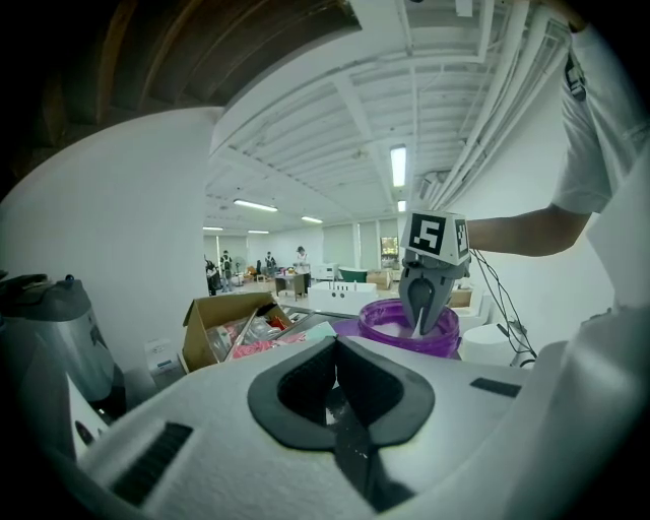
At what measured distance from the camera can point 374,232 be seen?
475.2 cm

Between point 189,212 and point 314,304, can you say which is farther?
point 314,304

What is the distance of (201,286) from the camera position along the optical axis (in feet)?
3.34

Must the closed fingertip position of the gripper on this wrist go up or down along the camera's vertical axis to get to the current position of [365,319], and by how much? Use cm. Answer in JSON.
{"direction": "down", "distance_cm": 5.6}

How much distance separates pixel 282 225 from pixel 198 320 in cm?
482.8

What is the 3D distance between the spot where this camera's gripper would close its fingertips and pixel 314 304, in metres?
3.39

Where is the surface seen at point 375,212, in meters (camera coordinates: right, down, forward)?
(1.432, -1.524, 4.689)

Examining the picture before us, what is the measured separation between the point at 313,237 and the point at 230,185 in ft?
9.62

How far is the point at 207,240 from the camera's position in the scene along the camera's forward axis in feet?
13.94

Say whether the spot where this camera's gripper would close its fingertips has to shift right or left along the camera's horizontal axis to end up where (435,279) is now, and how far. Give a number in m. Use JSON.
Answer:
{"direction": "right", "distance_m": 0.150}

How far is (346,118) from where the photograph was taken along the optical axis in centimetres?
136.1

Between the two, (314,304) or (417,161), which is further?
(314,304)

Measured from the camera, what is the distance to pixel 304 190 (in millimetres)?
3317

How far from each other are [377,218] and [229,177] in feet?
13.55

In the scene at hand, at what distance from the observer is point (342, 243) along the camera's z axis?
195.27 inches

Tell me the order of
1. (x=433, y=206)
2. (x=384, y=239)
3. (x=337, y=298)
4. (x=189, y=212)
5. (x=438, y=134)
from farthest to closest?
1. (x=384, y=239)
2. (x=433, y=206)
3. (x=337, y=298)
4. (x=438, y=134)
5. (x=189, y=212)

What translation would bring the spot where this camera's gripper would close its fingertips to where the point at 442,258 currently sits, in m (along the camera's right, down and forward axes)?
(0.137, -0.056, 0.064)

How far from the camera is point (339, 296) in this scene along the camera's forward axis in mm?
3088

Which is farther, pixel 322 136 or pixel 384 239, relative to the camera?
pixel 384 239

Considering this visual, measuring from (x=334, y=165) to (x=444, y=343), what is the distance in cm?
283.1

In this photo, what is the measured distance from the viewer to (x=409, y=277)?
0.24m

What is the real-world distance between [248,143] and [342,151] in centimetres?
131.2

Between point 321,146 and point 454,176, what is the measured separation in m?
2.11

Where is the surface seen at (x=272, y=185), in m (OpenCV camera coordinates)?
(-1.201, -1.566, 2.908)

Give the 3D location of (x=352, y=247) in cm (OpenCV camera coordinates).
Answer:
(73.3, -42.6, 494.5)

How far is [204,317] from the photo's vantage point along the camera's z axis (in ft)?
2.05

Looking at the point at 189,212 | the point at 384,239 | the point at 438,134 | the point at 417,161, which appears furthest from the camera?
the point at 384,239
